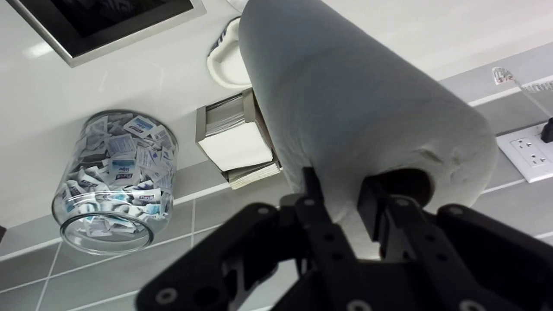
depth difference (the spot at (323, 26) farther than the spot at (235, 258)):
10.4 cm
distance from camera to the spot at (67, 269):
80.3 cm
closest between the spot at (72, 252) and the spot at (153, 141):
the spot at (153, 141)
the spot at (114, 29) depth from viewpoint:
61.9 cm
distance from camera to the spot at (55, 65):
60.5 cm
dist the spot at (235, 258) to the spot at (72, 252):
93.1 cm
the spot at (114, 29) distance from the spot at (323, 26):
56.9 cm
